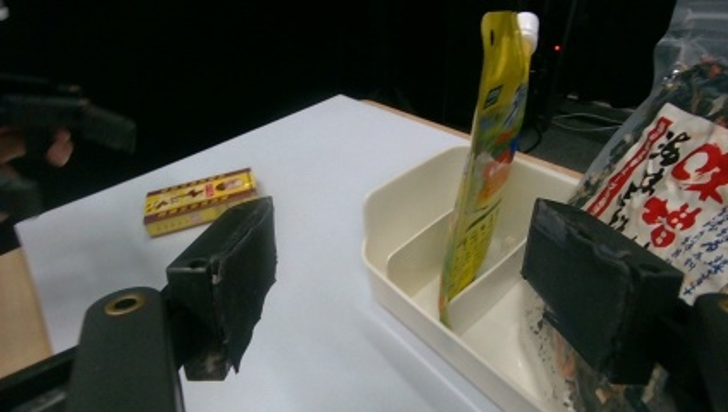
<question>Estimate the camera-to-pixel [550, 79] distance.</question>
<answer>About 1.565 meters from the camera.</answer>
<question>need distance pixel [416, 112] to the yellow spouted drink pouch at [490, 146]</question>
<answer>I'd say 1.561 meters.</answer>
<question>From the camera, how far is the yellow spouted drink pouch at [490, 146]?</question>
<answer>Looks like 0.213 meters.</answer>
